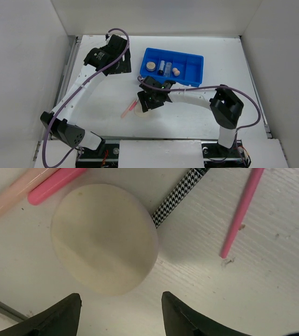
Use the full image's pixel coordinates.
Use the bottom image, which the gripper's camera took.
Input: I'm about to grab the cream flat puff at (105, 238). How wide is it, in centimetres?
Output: around 8.4 cm
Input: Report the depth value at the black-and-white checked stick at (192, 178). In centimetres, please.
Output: around 13.7 cm
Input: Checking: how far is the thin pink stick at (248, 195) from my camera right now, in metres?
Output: around 0.134 m
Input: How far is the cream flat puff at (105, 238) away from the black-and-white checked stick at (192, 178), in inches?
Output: around 2.8 in
